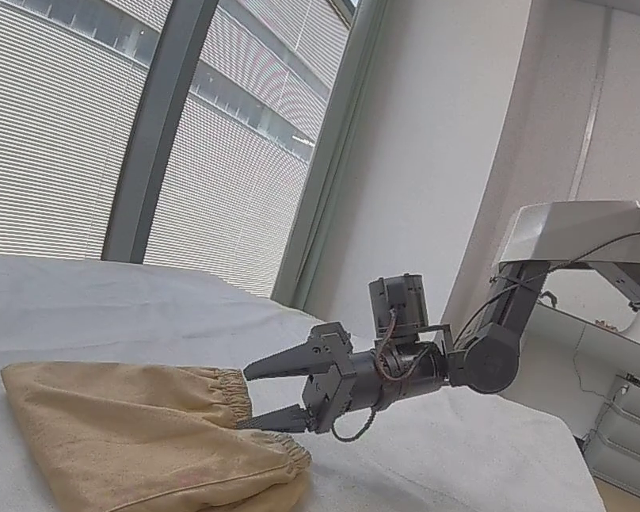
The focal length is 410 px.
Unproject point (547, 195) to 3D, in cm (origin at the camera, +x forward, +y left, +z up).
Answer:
(254.8, -146.1, 43.5)

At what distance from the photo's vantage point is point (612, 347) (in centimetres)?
204.6

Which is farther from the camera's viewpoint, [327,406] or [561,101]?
[561,101]

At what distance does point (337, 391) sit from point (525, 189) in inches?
104.79

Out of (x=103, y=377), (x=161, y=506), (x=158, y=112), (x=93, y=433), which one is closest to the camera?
(x=161, y=506)

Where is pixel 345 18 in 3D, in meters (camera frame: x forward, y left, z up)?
(2.361, -0.174, 1.413)

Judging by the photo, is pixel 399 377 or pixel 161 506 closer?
pixel 161 506

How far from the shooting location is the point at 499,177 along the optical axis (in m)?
2.291

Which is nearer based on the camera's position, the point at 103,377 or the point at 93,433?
the point at 93,433

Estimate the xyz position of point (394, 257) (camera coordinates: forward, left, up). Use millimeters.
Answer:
(2176, -387, 0)

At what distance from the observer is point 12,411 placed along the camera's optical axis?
0.296 m

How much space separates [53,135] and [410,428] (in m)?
1.310

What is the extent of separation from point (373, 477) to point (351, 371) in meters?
0.151

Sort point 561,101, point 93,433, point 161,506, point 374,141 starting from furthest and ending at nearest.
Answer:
point 561,101 → point 374,141 → point 93,433 → point 161,506

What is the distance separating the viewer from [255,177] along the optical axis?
6.446 feet

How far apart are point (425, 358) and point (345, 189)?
6.382ft

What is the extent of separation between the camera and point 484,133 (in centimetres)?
208.3

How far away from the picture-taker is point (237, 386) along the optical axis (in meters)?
0.418

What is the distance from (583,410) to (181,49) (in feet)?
9.506

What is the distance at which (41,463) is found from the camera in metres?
0.224

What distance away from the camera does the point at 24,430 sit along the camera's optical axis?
0.831ft

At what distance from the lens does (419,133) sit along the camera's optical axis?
7.178 ft

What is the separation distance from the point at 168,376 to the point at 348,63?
7.058 ft
